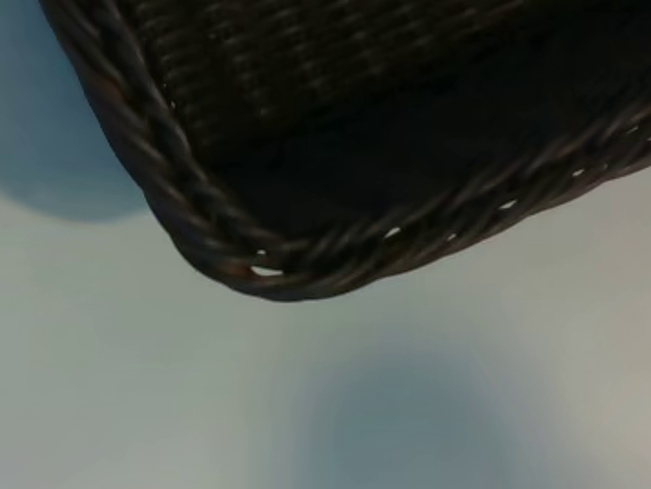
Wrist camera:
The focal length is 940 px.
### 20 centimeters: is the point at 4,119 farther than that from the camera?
yes

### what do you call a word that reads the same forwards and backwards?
A palindrome

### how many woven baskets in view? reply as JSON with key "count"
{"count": 1}

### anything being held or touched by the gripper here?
No gripper fingers are visible in the photo, and nothing can be seen being held.

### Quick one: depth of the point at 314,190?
27 centimeters

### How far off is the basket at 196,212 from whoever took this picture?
23 centimeters

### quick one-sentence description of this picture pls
A close-up of the corner of a dark woven basket with a braided rim, over a blurry pale surface with bluish patches.

